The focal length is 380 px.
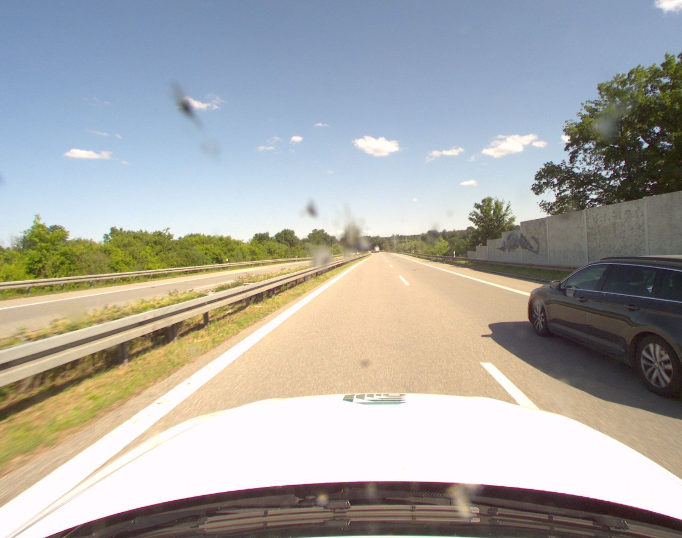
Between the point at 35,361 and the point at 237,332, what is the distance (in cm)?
390

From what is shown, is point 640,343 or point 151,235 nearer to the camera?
point 640,343

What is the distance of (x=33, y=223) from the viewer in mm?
26813

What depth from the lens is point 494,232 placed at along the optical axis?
41.4m

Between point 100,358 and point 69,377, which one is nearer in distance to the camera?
point 69,377

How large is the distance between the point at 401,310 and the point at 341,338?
3153mm

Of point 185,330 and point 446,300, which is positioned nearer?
point 185,330

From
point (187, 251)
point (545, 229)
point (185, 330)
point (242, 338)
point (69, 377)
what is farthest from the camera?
point (187, 251)

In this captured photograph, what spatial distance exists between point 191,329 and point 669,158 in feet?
150

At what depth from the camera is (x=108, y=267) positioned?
3071cm

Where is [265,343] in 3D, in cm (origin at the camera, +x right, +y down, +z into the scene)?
(-122, 121, 658)

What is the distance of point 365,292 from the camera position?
13.9 metres

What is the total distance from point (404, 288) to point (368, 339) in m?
8.65

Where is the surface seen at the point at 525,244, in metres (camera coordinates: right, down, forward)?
(12.38, -1.60, 24.73)

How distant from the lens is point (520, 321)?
798cm

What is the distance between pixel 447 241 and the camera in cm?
6447

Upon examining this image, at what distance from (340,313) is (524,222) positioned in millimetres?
19761

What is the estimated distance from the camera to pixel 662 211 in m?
12.5

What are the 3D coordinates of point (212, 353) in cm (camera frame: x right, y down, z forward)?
(-192, 126, 607)

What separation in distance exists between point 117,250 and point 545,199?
4254 centimetres

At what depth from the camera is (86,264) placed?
3005 centimetres

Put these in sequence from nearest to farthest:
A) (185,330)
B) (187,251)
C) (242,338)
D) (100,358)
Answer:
(100,358), (242,338), (185,330), (187,251)

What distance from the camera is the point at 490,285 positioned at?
51.8ft
